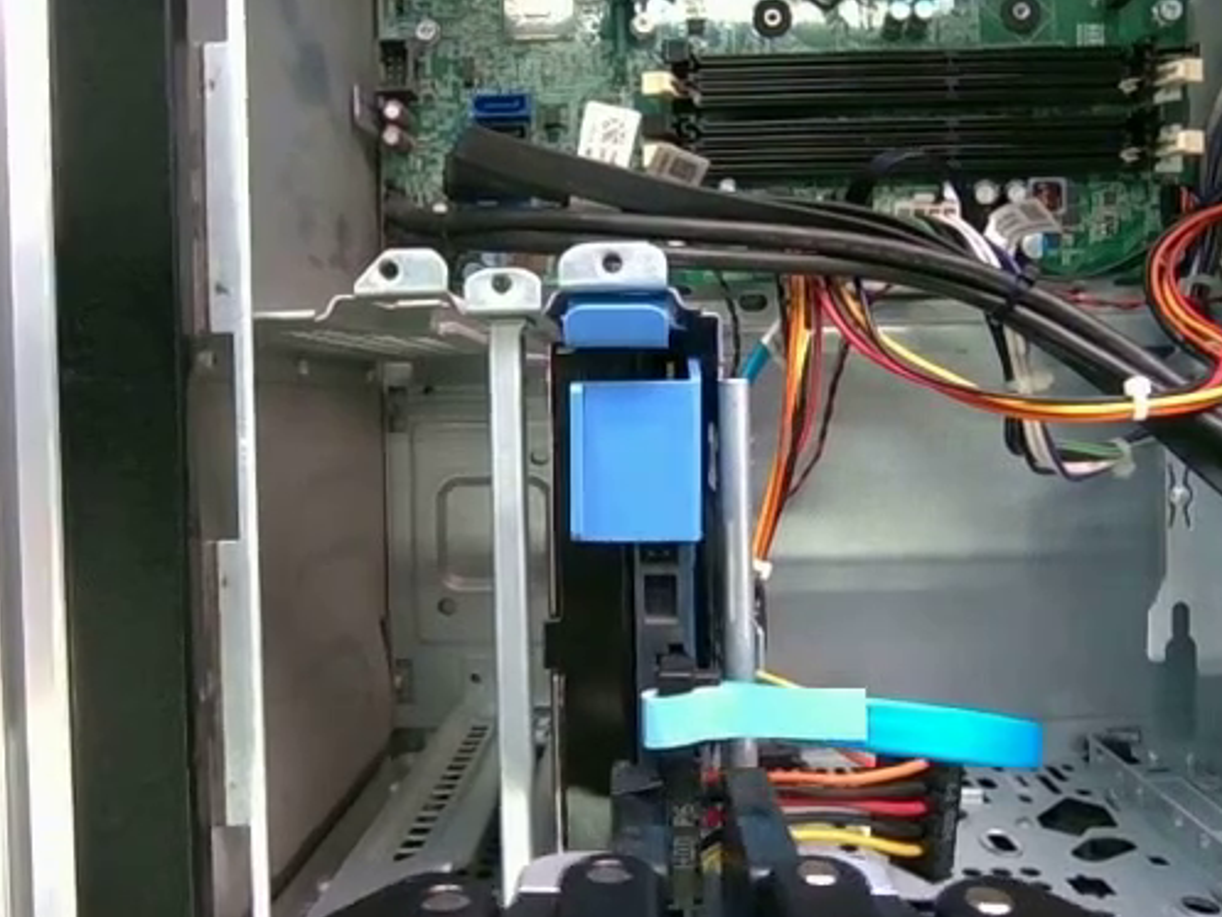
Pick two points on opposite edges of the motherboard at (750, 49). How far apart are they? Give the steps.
True size ≈ 23.7 cm
Opposite edges: (379, 49), (1186, 49)
Apparent size = 1186 - 379 = 807 px
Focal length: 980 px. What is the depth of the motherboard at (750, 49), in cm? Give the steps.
Distance from the camera = focal length · true size / apparent size = 980 · 23.7 / 807 = 28.8 cm
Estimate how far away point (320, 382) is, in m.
0.251
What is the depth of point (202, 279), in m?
0.146
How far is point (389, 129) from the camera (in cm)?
29.0
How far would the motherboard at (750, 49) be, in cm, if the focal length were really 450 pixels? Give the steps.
Distance from the camera = focal length · true size / apparent size = 450 · 23.7 / 807 = 13.2 cm
